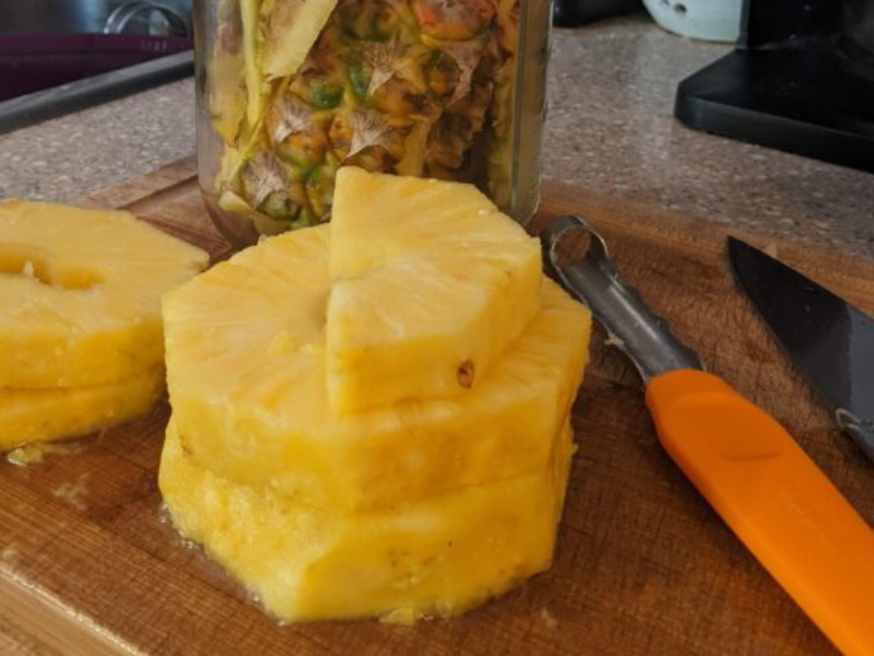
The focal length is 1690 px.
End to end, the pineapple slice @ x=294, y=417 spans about 108 mm.
